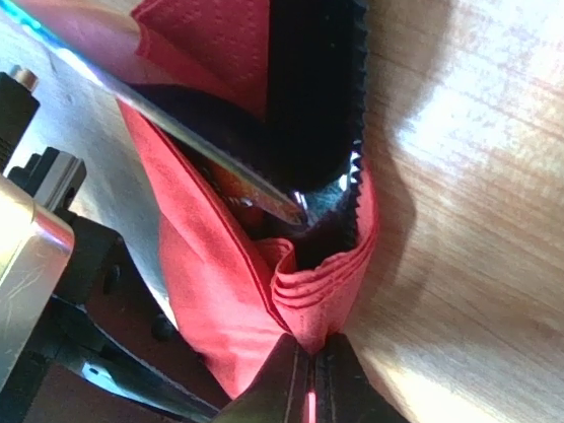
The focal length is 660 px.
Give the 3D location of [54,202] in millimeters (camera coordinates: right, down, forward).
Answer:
(-55, -2, 161)

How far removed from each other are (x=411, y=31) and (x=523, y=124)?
1.7 centimetres

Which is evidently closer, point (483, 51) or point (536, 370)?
point (483, 51)

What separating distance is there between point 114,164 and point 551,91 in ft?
0.455

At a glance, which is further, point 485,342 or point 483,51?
point 485,342

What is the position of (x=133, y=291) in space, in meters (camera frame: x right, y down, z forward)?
(-0.039, 0.022, 0.175)

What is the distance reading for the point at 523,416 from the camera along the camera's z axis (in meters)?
0.117

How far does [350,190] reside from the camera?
100 mm

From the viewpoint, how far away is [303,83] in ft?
0.301

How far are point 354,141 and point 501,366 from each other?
50 mm

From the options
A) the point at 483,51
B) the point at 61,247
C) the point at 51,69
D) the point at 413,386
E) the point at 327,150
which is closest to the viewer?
the point at 483,51

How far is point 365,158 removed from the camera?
0.315 ft

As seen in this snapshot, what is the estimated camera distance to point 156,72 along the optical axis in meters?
0.102

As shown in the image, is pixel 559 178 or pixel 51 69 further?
pixel 51 69

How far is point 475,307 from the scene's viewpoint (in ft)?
0.344

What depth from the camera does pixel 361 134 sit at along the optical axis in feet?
0.301

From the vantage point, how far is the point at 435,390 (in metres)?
0.136

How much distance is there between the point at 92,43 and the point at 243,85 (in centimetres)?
2.3

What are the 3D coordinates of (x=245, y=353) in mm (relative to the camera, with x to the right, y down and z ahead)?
(-9, 37, 168)

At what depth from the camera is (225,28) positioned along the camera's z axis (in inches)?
3.82

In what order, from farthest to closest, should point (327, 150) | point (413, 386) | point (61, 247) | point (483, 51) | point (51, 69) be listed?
point (51, 69), point (413, 386), point (61, 247), point (327, 150), point (483, 51)

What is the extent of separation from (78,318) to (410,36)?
0.116 meters
